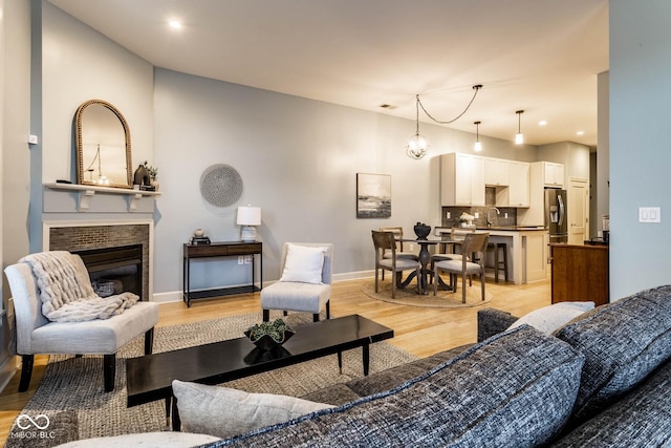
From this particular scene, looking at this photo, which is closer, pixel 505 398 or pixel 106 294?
pixel 505 398

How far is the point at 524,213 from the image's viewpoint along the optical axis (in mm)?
7746

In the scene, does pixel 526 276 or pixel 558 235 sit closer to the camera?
pixel 526 276

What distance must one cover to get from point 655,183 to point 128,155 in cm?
477

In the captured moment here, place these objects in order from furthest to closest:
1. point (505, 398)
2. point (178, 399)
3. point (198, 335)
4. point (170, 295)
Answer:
point (170, 295), point (198, 335), point (178, 399), point (505, 398)

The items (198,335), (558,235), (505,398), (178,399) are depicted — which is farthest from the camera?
(558,235)

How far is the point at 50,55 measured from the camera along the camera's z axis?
3.02m

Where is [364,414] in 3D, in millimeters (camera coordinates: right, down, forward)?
(43, 283, 507)

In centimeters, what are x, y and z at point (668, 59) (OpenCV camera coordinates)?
(233, -115, 239)

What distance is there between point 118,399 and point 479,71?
4795 mm

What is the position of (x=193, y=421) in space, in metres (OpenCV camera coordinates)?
(-0.29, 0.40, 0.70)

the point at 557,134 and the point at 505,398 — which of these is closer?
the point at 505,398

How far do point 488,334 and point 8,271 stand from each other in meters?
2.82

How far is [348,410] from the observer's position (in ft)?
1.74

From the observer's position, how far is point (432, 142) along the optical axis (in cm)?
669

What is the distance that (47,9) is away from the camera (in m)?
2.98

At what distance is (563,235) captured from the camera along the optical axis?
732cm

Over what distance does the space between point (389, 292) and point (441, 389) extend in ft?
14.4

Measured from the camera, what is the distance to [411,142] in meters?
5.06

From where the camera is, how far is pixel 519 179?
736 centimetres

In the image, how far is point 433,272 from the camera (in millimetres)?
4840

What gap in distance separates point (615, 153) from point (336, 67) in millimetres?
2988

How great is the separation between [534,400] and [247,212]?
4.15 meters
